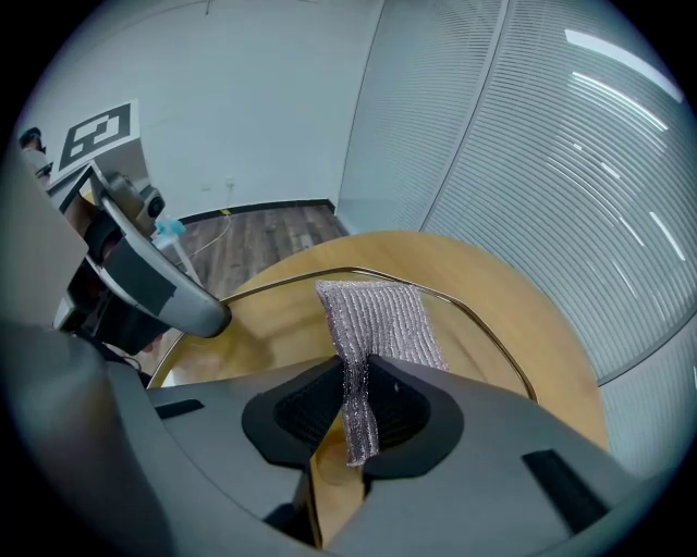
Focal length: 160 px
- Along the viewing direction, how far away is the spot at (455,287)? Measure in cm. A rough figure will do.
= 27
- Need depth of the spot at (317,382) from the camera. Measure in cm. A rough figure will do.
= 7
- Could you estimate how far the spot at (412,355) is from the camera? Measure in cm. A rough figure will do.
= 11
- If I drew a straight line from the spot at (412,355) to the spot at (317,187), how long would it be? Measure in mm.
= 1861
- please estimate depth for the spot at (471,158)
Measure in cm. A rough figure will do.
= 52
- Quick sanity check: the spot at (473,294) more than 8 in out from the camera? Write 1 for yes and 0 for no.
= 1
